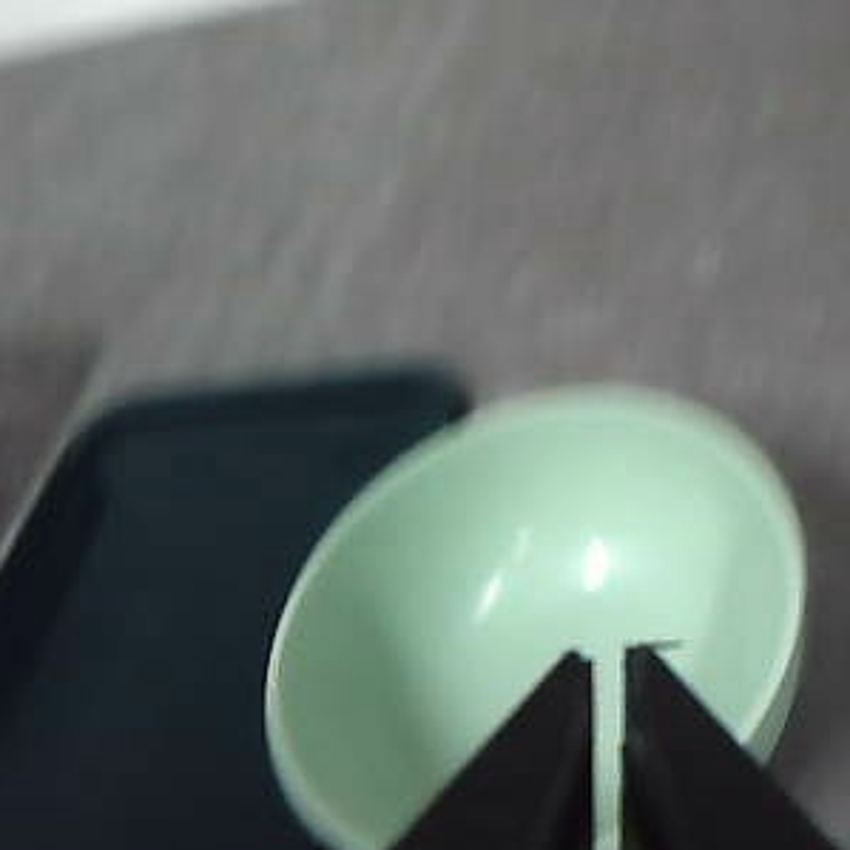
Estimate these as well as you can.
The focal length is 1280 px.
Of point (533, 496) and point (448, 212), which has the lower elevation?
point (448, 212)
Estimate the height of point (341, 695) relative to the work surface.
36 millimeters
